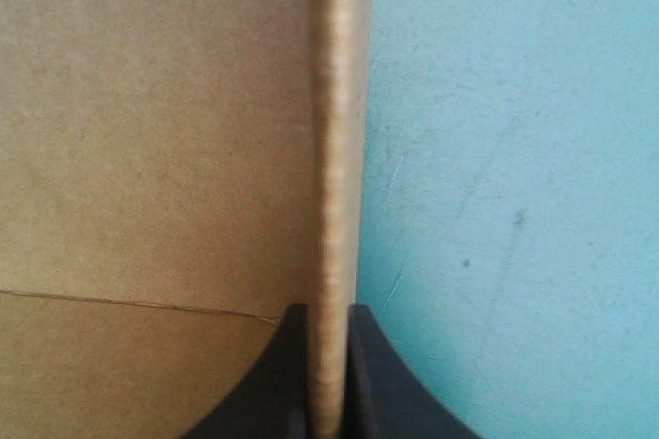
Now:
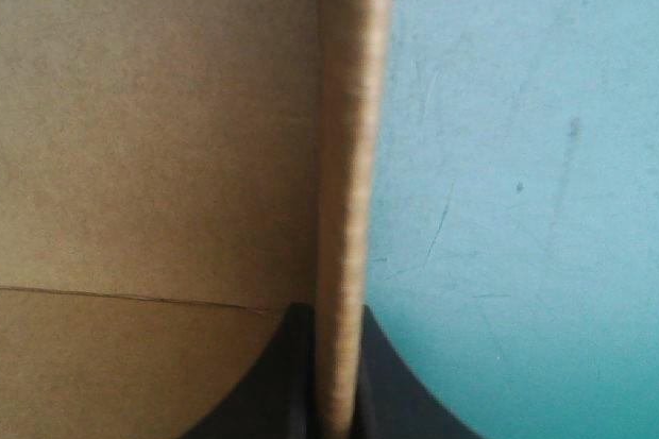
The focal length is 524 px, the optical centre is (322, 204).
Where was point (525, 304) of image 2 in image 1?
[463, 369]
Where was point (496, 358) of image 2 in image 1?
hidden
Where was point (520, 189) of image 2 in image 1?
[467, 265]
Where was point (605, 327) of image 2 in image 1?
[538, 404]
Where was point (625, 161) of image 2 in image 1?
[566, 253]
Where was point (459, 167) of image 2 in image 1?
[415, 238]
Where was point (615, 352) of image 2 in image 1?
[547, 429]
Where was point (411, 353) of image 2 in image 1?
hidden
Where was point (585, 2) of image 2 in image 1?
[537, 114]
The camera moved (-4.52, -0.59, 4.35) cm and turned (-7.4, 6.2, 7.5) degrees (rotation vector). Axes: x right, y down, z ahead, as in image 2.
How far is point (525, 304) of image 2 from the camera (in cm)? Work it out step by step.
Same point in image 1: (463, 369)
Lens distortion: small
Corrected for the turn = (463, 369) rotated by (7.4, -6.2, -7.5) degrees = (415, 279)
Shift in x = 415 - 525 = -110 px
Pixels from centre = 415 - 322 = 93 px
Depth = (focal length * move right - pixels from centre * move ahead) / shift = (524 * (-4.52) - 93 * 4.35) / (-110) = (-2368.48 - 404.55) / (-110) = -2773.03 / (-110) = 25.2 cm
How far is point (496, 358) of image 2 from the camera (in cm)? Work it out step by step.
Same point in image 1: hidden, so can't triangulate
Depth: about 25.6 cm
